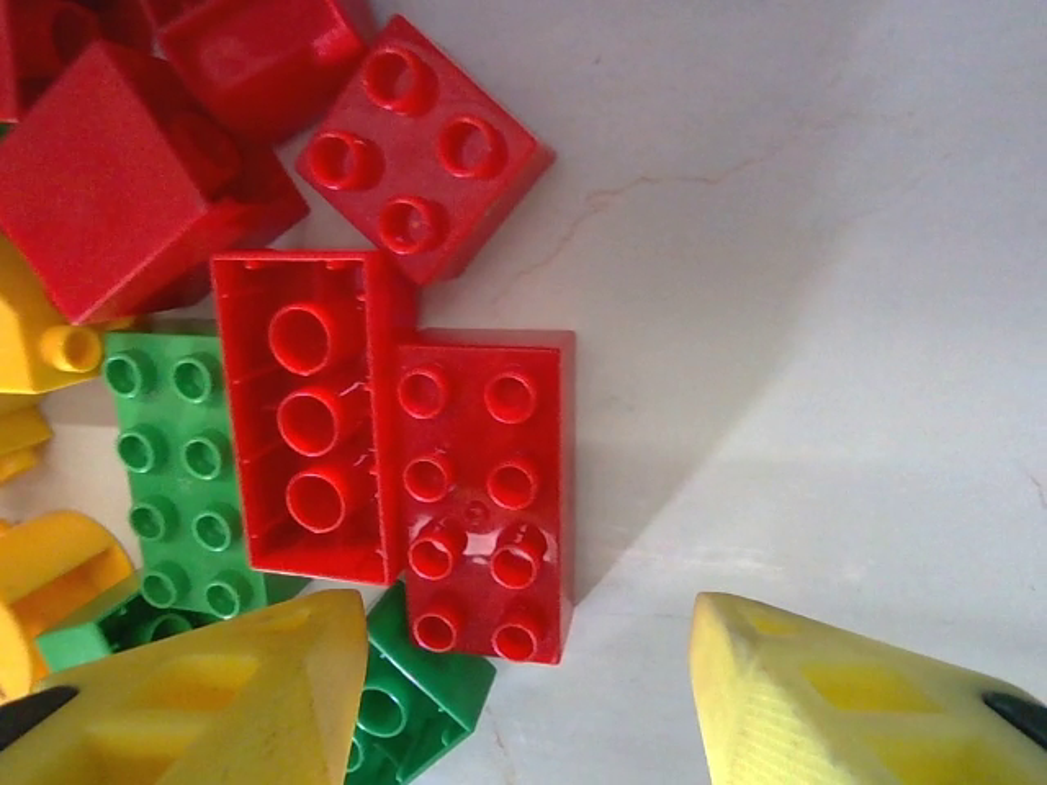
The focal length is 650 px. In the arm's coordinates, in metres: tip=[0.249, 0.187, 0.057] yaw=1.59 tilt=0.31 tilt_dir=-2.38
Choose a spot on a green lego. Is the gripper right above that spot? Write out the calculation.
Green lego: at (422, 695)
Where the gripper would land: (558, 545)
Offset right in the image ~ -0.028 m
Offset up in the image ~ -0.038 m
Image right, in the arm's axes = (cos(yaw), sin(yaw)) = (cos(1.59), sin(1.59)) = (-0.019, 1.000)
Image up, in the arm's axes = (-sin(yaw), cos(yaw)) = (-1.000, -0.019)
Move = offset right * image right + offset up * image up = -0.028 * (-0.019, 1.000) + (-0.038) * (-1.000, -0.019) = (0.039, -0.027) m
New position = tip + move = (0.249, 0.187) + (0.039, -0.027) = (0.288, 0.160) m
Length of the move = sqrt(0.039**2 + (-0.027)**2) = 0.047 m
Lined up (within 0.02 m)? 0.047 >= 0.02, so no
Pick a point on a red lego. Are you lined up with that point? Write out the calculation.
Red lego: at (416, 156)
Where the gripper would land: (558, 545)
Offset right in the image ~ -0.024 m
Offset up in the image ~ 0.067 m
Image right, in the arm's axes = (cos(yaw), sin(yaw)) = (cos(1.59), sin(1.59)) = (-0.019, 1.000)
Image up, in the arm's axes = (-sin(yaw), cos(yaw)) = (-1.000, -0.019)
Move = offset right * image right + offset up * image up = -0.024 * (-0.019, 1.000) + 0.067 * (-1.000, -0.019) = (-0.067, -0.025) m
New position = tip + move = (0.249, 0.187) + (-0.067, -0.025) = (0.182, 0.162) m
Length of the move = sqrt((-0.067)**2 + (-0.025)**2) = 0.072 m
Lined up (within 0.02 m)? 0.072 >= 0.02, so no
